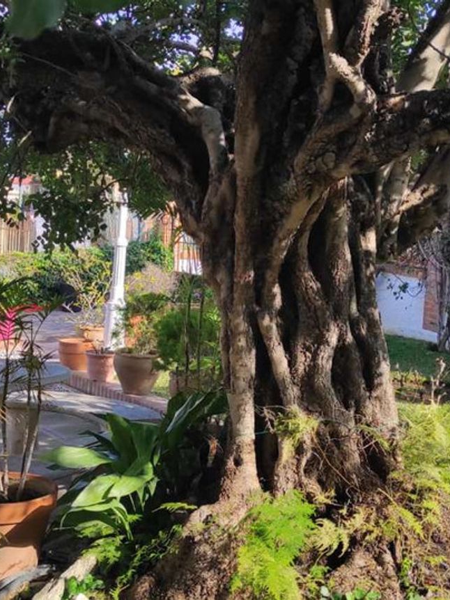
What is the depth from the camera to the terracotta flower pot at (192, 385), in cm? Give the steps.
Edges: (168, 383), (216, 383)
True size parallel to the image plane: about 34.8 cm
Apparent size = 216 - 168 = 48 px
Focal length: about 960 px
Depth = focal length * true size / apparent size = 960 * 34.8 / 48 = 696.0 cm
